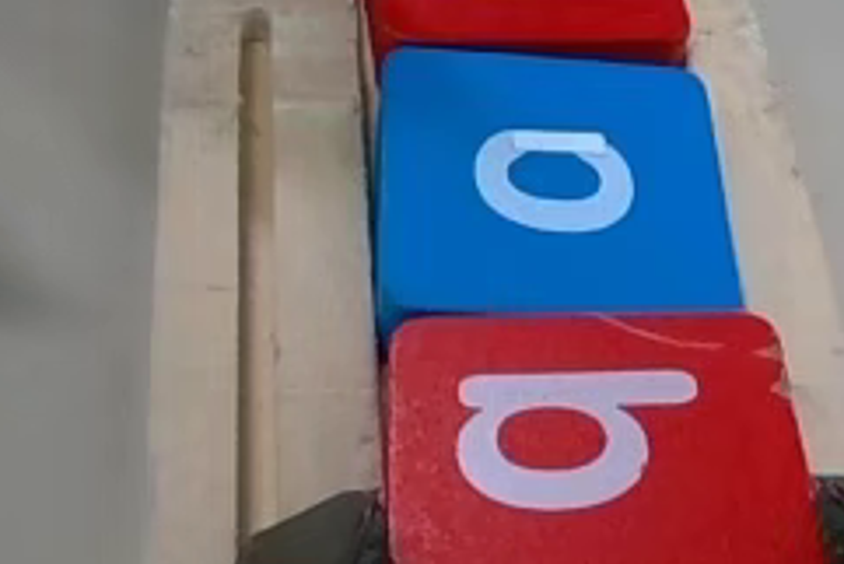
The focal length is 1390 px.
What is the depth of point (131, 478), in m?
0.11
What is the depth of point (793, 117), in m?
0.14
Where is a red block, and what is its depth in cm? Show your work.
Position in the image: (600, 492)
Edge pixels: (391, 524), (811, 502)
Size in the image = sqrt((811 - 391)**2 + (524 - 502)**2) = 421 px
True size ~ 2.8 cm
Distance from the camera = focal length * true size / size in the image = 1390 * 2.8 / 421 = 9.2 cm
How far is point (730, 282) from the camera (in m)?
0.11
